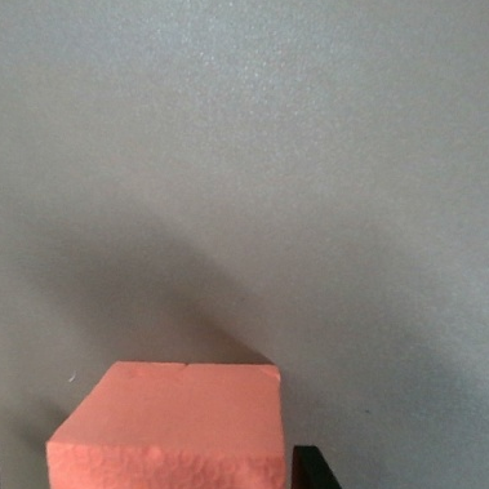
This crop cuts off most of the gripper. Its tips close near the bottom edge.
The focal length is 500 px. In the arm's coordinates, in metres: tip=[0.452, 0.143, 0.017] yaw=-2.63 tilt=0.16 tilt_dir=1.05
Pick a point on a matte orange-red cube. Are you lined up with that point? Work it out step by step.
Matte orange-red cube: at (170, 476)
Where the gripper would land: (145, 470)
Gap right in the image ≈ 0.014 m
Gap up in the image ≈ 0.021 m
Image right, in the arm's axes = (cos(yaw), sin(yaw)) = (cos(-2.63), sin(-2.63)) = (-0.872, -0.490)
Image up, in the arm's axes = (-sin(yaw), cos(yaw)) = (0.490, -0.872)
Move = gap right * image right + gap up * image up = 0.014 * (-0.872, -0.490) + 0.021 * (0.490, -0.872) = (-0.002, -0.025) m
Goal = tip + move = (0.452, 0.143) + (-0.002, -0.025) = (0.450, 0.118) m
Length of the move = sqrt((-0.002)^2 + (-0.025)^2) = 0.025 m
Lined up (within 0.02 m)? 0.025 >= 0.02, so no
